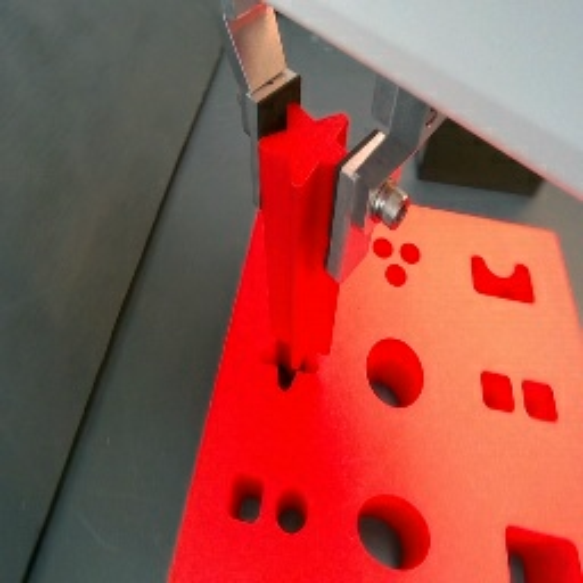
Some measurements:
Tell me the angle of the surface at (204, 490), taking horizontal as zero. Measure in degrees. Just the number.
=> 1
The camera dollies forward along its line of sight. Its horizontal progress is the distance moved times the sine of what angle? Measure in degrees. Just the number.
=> 35
